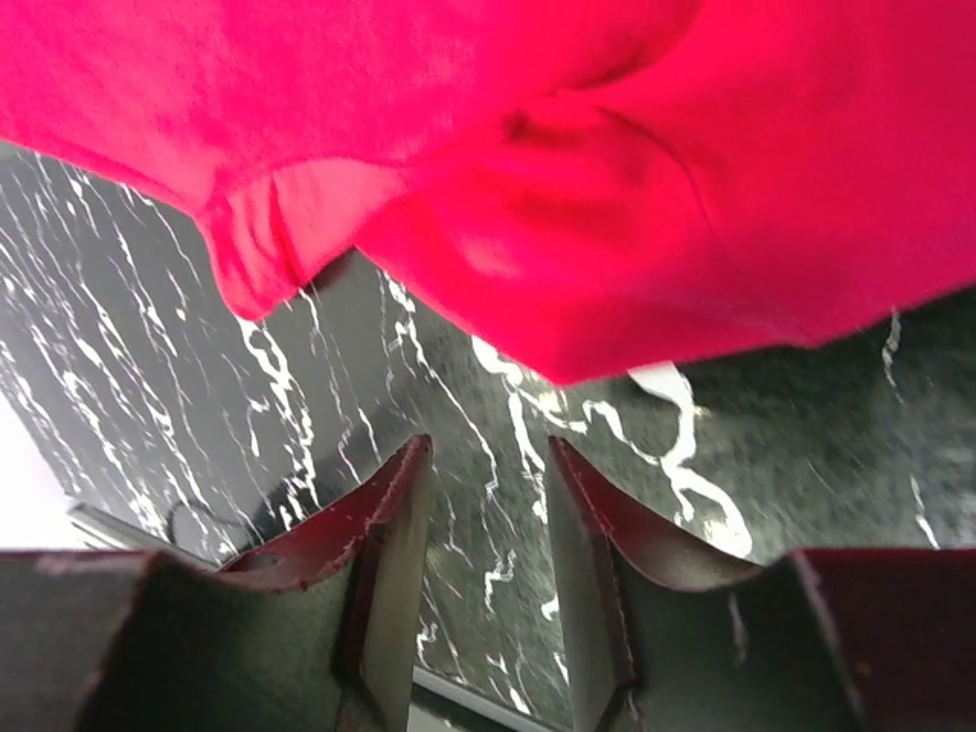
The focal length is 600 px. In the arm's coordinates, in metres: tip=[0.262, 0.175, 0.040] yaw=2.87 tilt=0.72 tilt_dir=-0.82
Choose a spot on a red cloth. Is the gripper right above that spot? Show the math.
Red cloth: at (615, 183)
Going straight down, the gripper lands at: (550, 398)
Offset right in the picture: about 0.019 m
Offset up in the picture: about 0.063 m
Picture right, in the arm's axes = (cos(yaw), sin(yaw)) = (cos(2.87), sin(2.87)) = (-0.963, 0.268)
Picture up, in the arm's axes = (-sin(yaw), cos(yaw)) = (-0.268, -0.963)
Move = offset right * picture right + offset up * picture up = 0.019 * (-0.963, 0.268) + 0.063 * (-0.268, -0.963) = (-0.035, -0.056) m
New position = tip + move = (0.262, 0.175) + (-0.035, -0.056) = (0.227, 0.119) m
Length of the move = sqrt((-0.035)^2 + (-0.056)^2) = 0.066 m
Lined up (within 0.02 m)? 0.066 >= 0.02, so no
